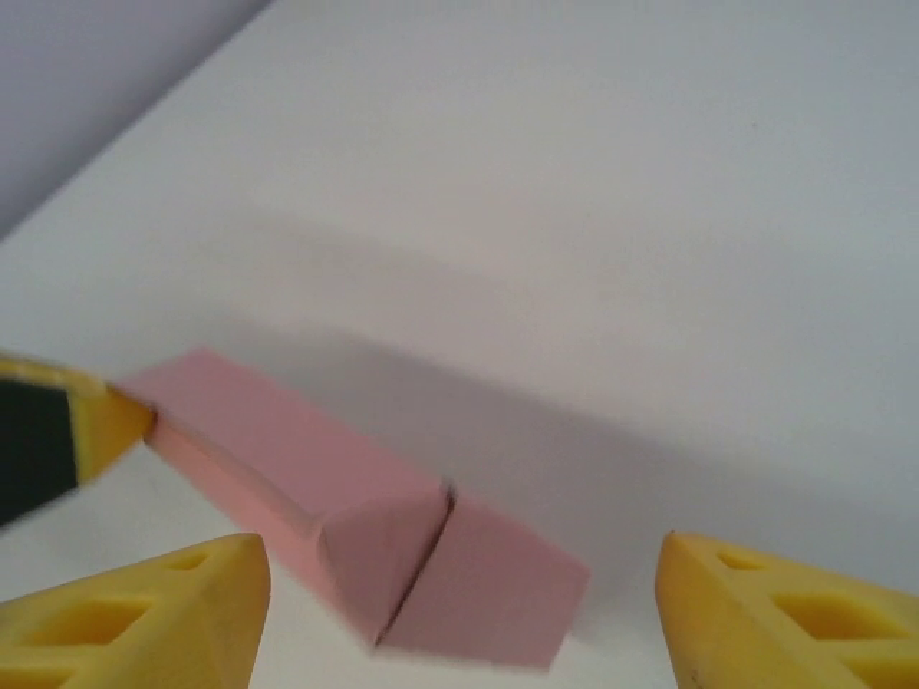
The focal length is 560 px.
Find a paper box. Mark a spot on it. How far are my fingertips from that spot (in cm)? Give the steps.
Where the fingertips would meet: at (467, 557), depth ≈ 9.4 cm
Paper box: at (287, 467), depth ≈ 16.7 cm
Forward = object depth − fingertip depth = 16.7 − 9.4 = 7.3 cm
Right of the fingertips ≈ -5.3 cm
Down from the fingertips ≈ 0.1 cm
Total distance = √(forward² + right² + down²) = √(7.3² + (-5.3)² + 0.1²) = 9.0 cm
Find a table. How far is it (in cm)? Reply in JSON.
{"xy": [646, 216], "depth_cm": 34.8}
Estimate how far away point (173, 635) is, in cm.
6.4
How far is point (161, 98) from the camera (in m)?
0.619
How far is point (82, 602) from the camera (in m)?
0.069
